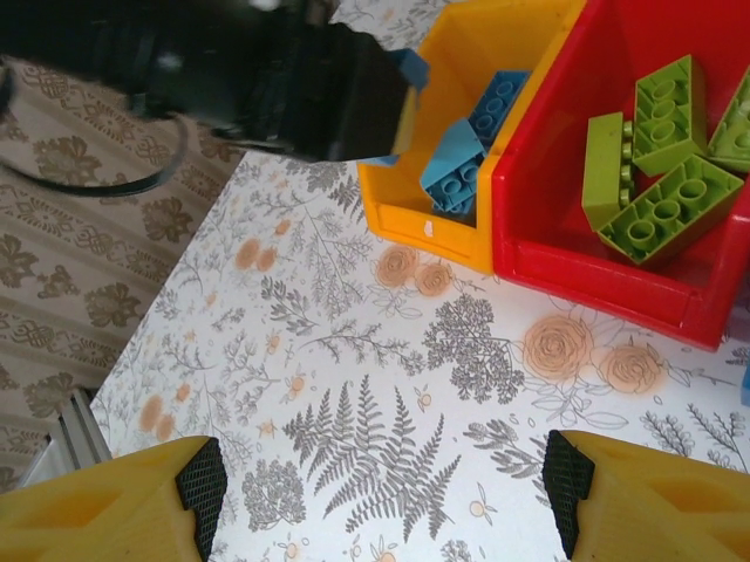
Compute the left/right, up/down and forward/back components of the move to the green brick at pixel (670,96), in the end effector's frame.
It's 17.1 centimetres right, 5.8 centimetres up and 21.3 centimetres forward in the gripper's frame.

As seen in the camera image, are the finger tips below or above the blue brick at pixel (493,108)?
The finger tips appear below the blue brick at pixel (493,108) in the camera image.

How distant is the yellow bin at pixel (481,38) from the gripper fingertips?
That's about 34.3 centimetres.

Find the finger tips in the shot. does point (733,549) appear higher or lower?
In the shot, point (733,549) appears lower than the finger tips.

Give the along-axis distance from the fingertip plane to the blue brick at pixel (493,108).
Around 30.4 centimetres to go.

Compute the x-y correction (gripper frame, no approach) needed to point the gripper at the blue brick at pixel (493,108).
In the end effector's frame, pointing the fingers straight at the blue brick at pixel (493,108) calls for a shift of 9.0 centimetres right and 4.4 centimetres up.

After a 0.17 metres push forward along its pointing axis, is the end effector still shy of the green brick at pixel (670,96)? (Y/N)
Y.

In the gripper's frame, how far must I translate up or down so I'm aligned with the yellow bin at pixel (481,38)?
The gripper's vertical error to the yellow bin at pixel (481,38), expressed in its own frame, is 9.3 centimetres up.

